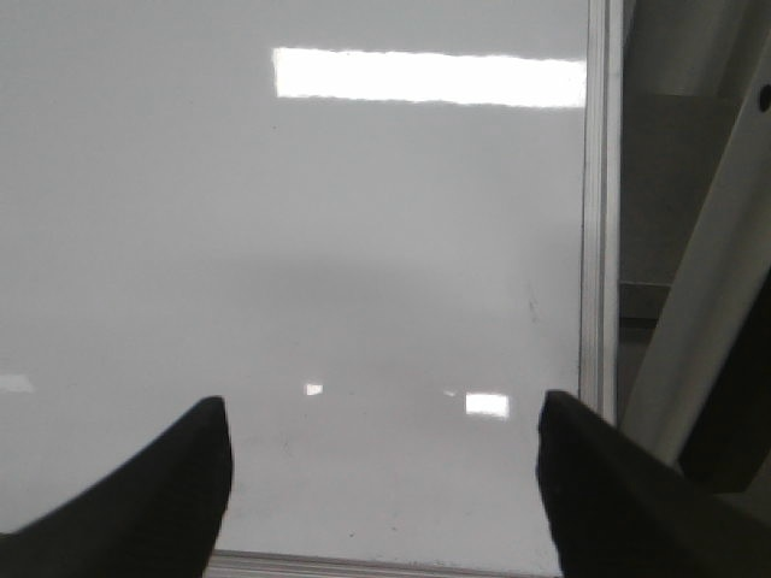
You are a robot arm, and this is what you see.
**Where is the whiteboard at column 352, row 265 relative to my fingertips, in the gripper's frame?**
Move the gripper 1.8 cm to the left, 3.7 cm down and 20.7 cm forward.

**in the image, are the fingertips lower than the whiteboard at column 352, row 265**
Yes.

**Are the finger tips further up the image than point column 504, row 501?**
Yes.

